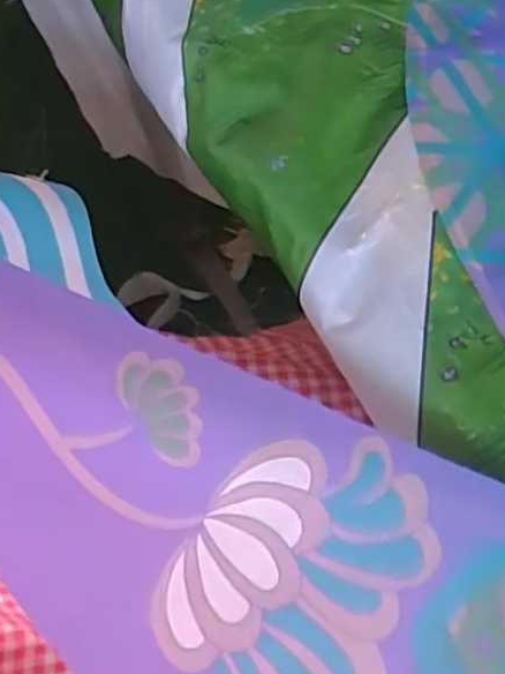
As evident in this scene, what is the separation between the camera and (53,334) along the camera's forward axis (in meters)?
0.29

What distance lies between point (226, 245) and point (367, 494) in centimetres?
83.2

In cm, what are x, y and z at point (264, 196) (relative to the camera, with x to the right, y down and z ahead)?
(0.6, -6.5, 32.4)

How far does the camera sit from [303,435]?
0.27 m

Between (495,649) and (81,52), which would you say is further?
(81,52)

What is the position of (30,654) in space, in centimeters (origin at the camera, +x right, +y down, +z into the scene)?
(-10.6, 15.1, 39.7)

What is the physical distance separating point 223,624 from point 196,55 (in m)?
0.26

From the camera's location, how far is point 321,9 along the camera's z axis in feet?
1.12

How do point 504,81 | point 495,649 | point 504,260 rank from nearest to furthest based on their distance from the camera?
point 495,649
point 504,260
point 504,81

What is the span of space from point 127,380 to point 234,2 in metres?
0.21

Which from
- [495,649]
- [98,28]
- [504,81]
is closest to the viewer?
[495,649]

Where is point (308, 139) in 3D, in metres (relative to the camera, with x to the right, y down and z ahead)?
(0.026, -0.092, 0.322)

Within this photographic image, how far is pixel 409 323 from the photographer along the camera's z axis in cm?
29.2

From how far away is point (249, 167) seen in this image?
0.33m

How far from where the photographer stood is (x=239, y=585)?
0.27m

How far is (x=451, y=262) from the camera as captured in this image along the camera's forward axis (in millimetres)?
297

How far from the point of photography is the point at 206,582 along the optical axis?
0.873 feet

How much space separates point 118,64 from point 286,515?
1.613 feet

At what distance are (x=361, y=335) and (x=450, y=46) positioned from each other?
15.6 centimetres

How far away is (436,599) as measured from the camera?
0.25 m

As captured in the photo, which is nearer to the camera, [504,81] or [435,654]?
[435,654]

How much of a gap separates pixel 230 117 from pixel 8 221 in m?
0.11

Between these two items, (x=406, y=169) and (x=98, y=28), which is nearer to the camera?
(x=406, y=169)
